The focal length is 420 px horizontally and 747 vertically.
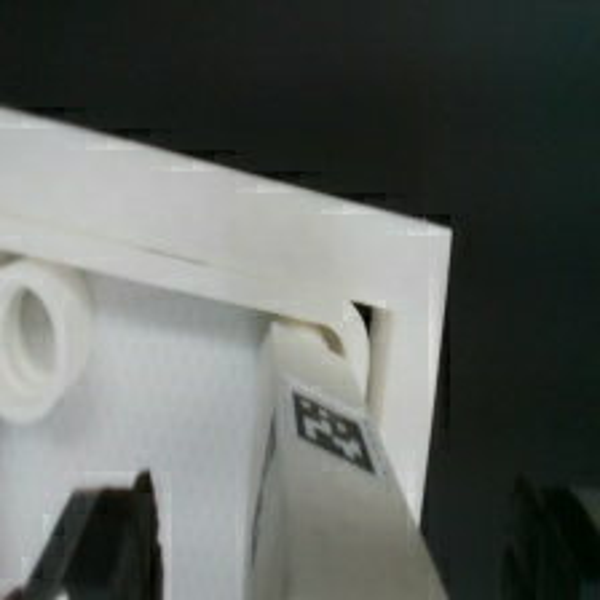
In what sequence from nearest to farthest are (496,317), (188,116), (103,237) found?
(103,237), (188,116), (496,317)

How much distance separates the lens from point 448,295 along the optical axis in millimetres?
193

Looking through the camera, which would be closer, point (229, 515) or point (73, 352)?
point (73, 352)

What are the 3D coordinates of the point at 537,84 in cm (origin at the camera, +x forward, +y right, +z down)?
(18.7, 10.2, -5.2)

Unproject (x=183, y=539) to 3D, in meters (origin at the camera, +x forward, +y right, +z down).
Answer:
(0.192, -0.055, 0.062)

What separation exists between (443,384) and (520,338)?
3.8 cm

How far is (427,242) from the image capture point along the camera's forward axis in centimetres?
16.1

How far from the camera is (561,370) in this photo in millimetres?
202

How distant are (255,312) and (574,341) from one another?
5.91 inches

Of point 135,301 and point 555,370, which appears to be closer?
point 135,301

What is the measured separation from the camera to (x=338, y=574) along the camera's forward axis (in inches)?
2.69

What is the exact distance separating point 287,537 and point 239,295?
0.090 meters

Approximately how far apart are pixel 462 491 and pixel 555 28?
0.125 m

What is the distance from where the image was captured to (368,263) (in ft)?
0.523

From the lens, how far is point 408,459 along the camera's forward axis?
16.9 cm

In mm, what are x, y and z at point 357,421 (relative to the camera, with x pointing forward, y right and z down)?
(120, 15, 20)

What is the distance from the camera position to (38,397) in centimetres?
15.9

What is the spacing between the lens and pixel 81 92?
0.558ft

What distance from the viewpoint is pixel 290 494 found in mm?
81

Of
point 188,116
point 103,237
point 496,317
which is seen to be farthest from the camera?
point 496,317

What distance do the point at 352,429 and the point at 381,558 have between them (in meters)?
0.039

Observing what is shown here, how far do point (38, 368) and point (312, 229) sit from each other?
11.7cm

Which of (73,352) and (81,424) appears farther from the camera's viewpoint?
(81,424)
